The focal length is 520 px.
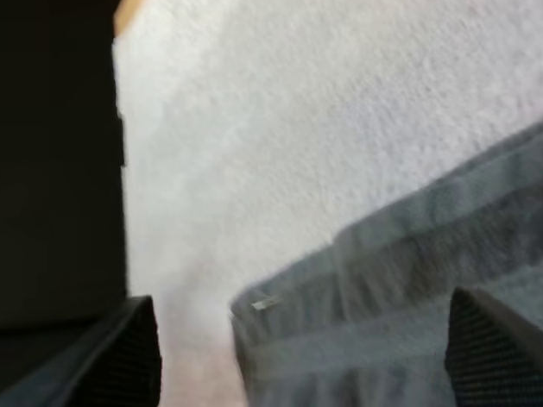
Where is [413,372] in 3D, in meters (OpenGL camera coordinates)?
(0.070, -0.083, -0.258)

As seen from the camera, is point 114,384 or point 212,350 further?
point 212,350

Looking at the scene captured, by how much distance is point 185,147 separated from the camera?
0.525 m

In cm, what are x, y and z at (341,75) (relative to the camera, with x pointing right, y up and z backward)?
(4.2, 7.6, -31.5)

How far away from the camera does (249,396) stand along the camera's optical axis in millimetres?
400

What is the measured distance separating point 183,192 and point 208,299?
117 mm

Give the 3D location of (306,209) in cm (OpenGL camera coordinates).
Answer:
(2.3, -0.4, -34.3)

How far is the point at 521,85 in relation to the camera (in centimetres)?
21.4

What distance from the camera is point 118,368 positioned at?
0.279ft

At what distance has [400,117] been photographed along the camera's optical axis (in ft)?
0.893

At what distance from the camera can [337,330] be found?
0.312 metres

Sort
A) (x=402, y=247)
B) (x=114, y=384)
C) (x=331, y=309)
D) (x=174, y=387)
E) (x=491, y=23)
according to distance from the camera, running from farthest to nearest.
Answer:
(x=174, y=387) → (x=331, y=309) → (x=402, y=247) → (x=491, y=23) → (x=114, y=384)

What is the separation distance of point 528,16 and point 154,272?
47.0 cm

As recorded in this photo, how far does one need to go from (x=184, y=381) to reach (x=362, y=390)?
0.266 meters

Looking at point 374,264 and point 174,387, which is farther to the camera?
point 174,387

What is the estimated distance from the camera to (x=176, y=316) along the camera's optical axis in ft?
1.742

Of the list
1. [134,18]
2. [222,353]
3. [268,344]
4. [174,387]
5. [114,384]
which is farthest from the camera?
[134,18]

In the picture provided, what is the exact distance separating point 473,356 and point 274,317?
0.280m

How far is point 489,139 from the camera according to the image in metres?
0.226

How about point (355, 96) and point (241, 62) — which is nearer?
point (355, 96)

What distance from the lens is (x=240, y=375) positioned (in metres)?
0.413

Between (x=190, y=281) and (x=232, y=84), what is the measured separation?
0.192m

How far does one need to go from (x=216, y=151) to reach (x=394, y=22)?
22.4 cm
